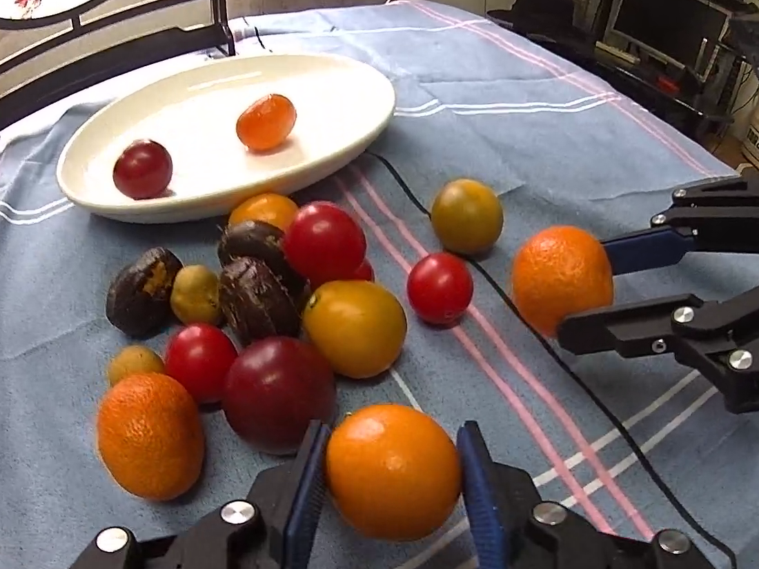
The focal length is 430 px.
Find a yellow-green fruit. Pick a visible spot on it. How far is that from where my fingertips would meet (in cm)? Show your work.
Where the fingertips would meet: pixel (391, 439), depth ≈ 13.1 cm
Yellow-green fruit: pixel (467, 216), depth ≈ 20.2 cm
Forward = object depth - fingertip depth = 20.2 - 13.1 = 7.1 cm
Right of the fingertips ≈ 3.8 cm
Down from the fingertips ≈ -9.1 cm
Straight-line distance = √(forward² + right² + down²) = √(7.1² + 3.8² + (-9.1)²) = 12.2 cm
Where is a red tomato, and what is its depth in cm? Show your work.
Position in the image: (439, 288)
Opposite edges: (423, 321), (456, 255)
Span in pixels = √((456 - 423)² + (321 - 255)²) = 74 px
True span ≈ 3.3 cm
Distance from the camera = focal length · true span / span in pixels = 430 · 3.3 / 74 = 19.2 cm
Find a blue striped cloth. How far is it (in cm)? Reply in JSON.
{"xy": [536, 103], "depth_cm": 37.7}
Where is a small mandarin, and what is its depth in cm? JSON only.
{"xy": [265, 122], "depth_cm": 24.3}
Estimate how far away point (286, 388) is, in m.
0.132
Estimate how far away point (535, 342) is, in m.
0.189
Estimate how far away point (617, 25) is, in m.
1.098
